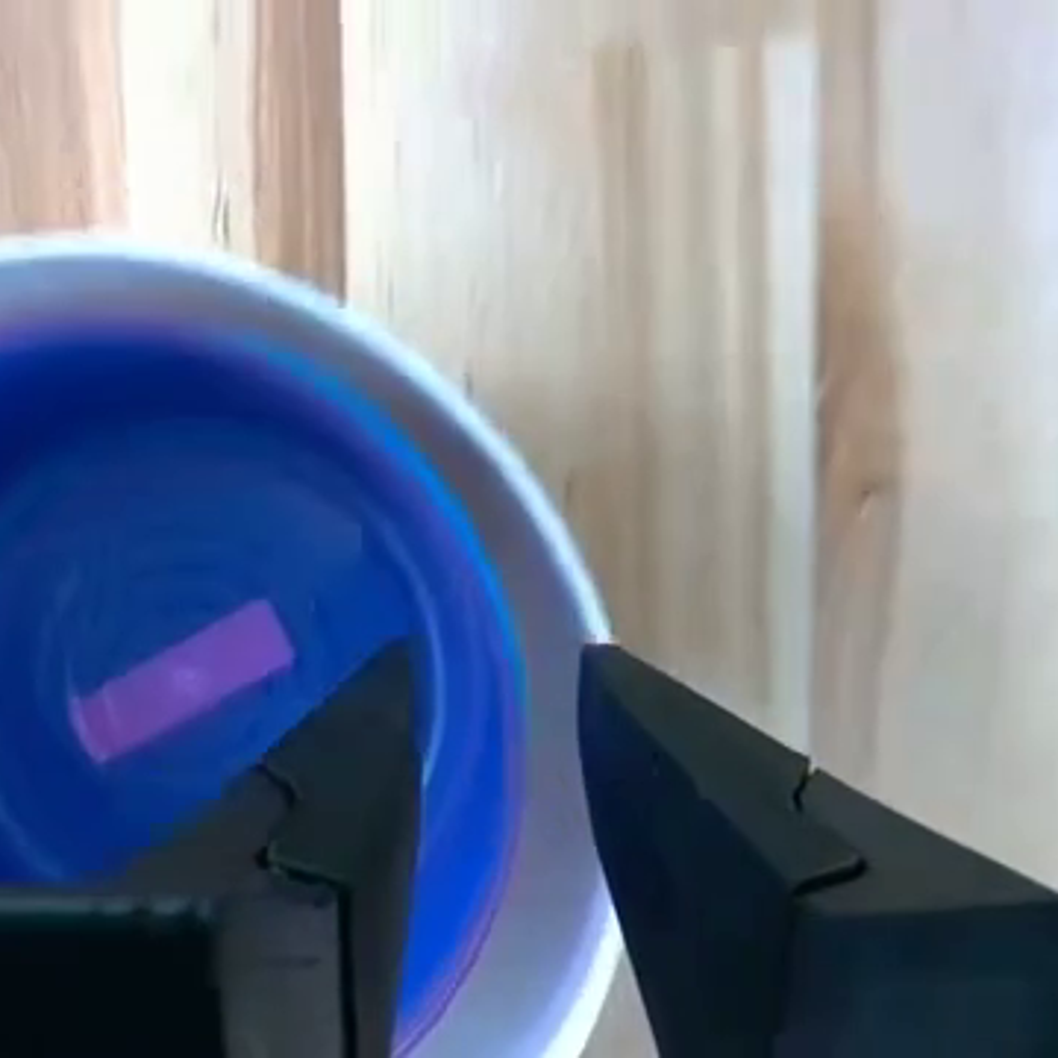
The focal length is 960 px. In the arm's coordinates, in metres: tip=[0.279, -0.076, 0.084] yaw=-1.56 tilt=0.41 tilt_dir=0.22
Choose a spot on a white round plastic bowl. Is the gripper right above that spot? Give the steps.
White round plastic bowl: pixel (77, 280)
Where the gripper would land: (505, 678)
Offset right in the picture ~ -0.061 m
Offset up in the picture ~ 0.057 m
Picture right, in the arm's axes = (cos(yaw), sin(yaw)) = (cos(-1.56), sin(-1.56)) = (0.011, -1.000)
Picture up, in the arm's axes = (-sin(yaw), cos(yaw)) = (1.000, 0.011)
Move = offset right * picture right + offset up * picture up = -0.061 * (0.011, -1.000) + 0.057 * (1.000, 0.011) = (0.056, 0.062) m
Goal = tip + move = (0.279, -0.076) + (0.056, 0.062) = (0.335, -0.014) m
Length of the move = sqrt(0.056**2 + 0.062**2) = 0.084 m
Lined up (within 0.02 m)? 0.084 >= 0.02, so no
